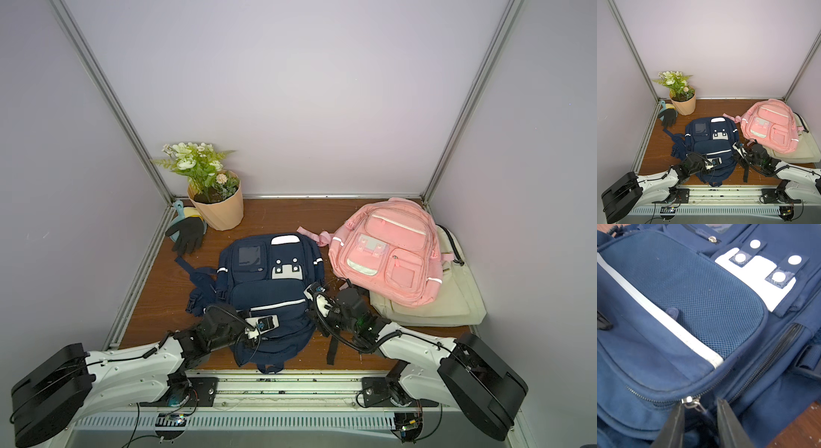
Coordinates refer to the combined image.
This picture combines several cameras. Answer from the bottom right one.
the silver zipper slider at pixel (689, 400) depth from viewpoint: 95 mm
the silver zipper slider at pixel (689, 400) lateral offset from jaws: Left by 2 mm
